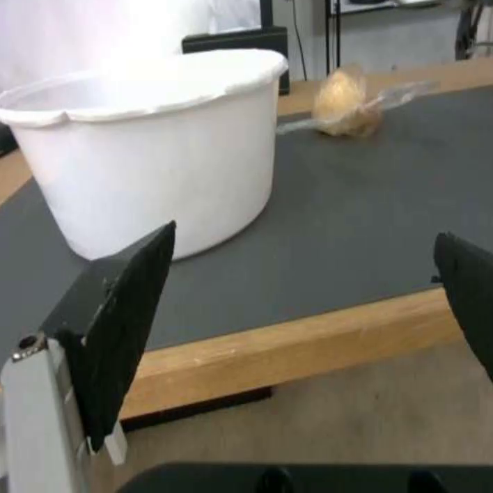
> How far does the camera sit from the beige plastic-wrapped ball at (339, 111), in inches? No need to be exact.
The camera is 17 inches from the beige plastic-wrapped ball at (339, 111).
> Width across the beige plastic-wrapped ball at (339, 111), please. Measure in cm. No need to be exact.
Roughly 7 centimetres.
